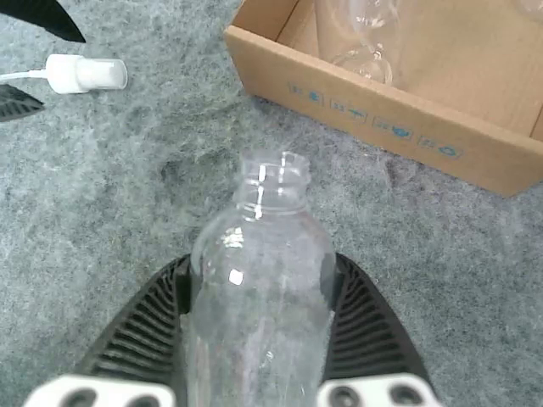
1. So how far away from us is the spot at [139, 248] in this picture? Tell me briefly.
Somewhere near 22.9 cm.
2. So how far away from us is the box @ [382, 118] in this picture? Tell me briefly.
Somewhere near 19.4 cm.
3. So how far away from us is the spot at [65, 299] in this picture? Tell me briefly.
Somewhere near 23.1 cm.
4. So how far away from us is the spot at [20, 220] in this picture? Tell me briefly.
Somewhere near 24.8 cm.
